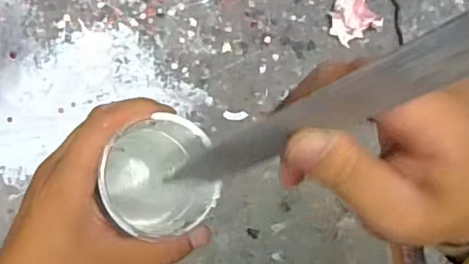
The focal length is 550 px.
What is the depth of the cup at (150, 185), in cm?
36.0
